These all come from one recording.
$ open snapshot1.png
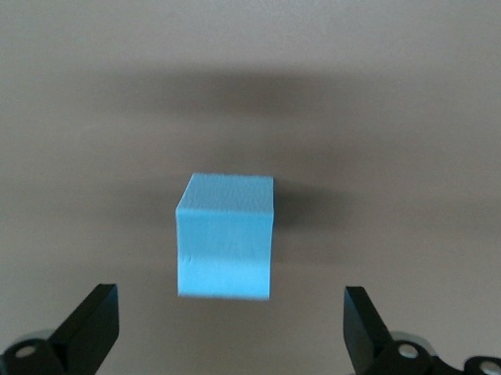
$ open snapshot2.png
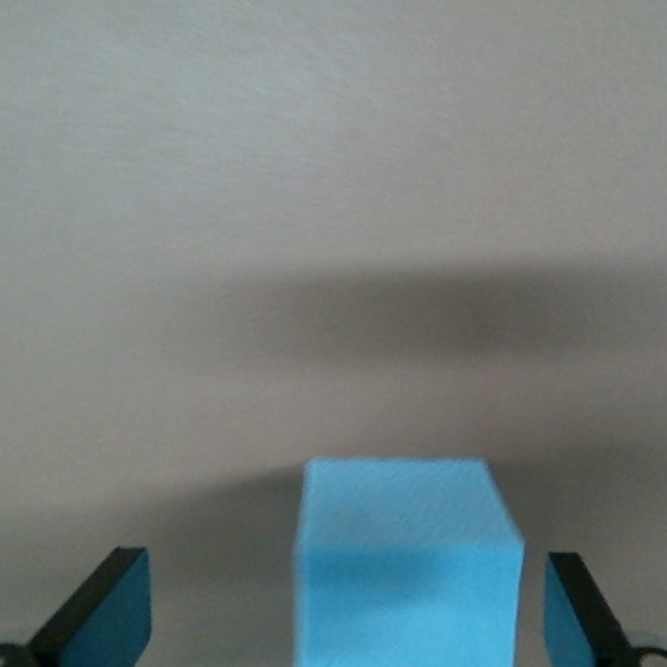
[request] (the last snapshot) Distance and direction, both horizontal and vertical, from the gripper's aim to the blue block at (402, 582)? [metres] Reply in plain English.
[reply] 0.013 meters right and 0.003 meters down to line up with the blue block at (402, 582).
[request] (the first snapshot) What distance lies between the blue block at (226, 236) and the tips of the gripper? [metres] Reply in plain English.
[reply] I estimate 0.074 meters.
